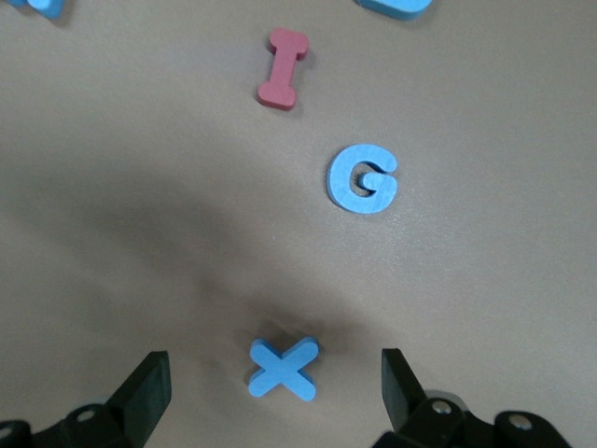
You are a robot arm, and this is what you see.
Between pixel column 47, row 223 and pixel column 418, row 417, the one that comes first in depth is pixel column 418, row 417.
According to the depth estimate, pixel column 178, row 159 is 6.3 inches from the camera.
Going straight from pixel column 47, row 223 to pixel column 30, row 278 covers 1.0 inches.
